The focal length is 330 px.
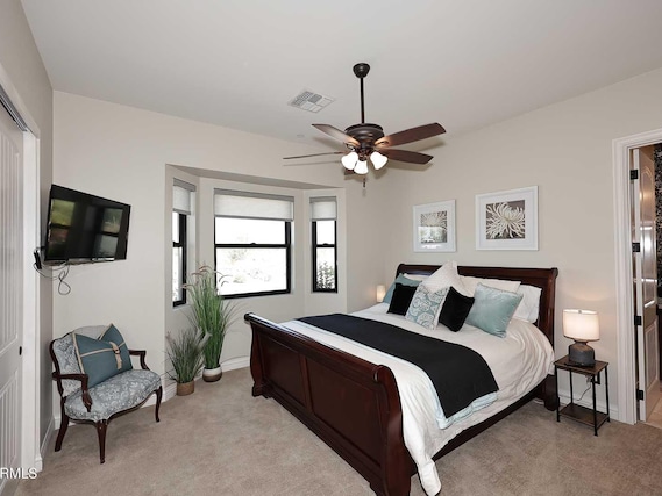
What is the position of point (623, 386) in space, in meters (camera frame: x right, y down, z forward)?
(2.58, 1.22, 3.00)

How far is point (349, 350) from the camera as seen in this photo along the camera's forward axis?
2.61 m

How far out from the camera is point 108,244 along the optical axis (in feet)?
9.49

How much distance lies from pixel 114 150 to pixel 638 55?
451 cm

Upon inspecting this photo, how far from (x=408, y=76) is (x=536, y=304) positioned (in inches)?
98.5

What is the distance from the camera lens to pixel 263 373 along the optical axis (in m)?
3.50

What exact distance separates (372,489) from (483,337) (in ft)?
4.91

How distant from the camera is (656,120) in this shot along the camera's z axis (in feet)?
9.27

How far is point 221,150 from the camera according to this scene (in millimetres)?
3876

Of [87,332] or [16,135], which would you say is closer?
[16,135]

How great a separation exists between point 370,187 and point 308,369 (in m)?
3.21

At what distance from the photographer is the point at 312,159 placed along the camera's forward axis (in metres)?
4.63

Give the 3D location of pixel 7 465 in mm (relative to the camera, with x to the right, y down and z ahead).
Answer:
(-1966, 1322, 1986)

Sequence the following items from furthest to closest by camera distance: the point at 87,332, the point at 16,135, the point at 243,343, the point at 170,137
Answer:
the point at 243,343 > the point at 170,137 > the point at 87,332 > the point at 16,135

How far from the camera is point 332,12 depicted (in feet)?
6.74

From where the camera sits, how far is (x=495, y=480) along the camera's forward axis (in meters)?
2.21

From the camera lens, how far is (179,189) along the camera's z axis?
150 inches

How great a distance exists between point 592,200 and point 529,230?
0.60 m

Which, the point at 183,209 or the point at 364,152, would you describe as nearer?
the point at 364,152

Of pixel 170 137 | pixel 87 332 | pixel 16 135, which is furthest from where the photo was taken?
pixel 170 137

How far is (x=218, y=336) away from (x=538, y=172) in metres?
3.98

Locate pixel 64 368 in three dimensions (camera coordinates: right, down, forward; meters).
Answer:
(-2.07, 0.94, 2.55)

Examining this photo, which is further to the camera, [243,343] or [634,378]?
[243,343]
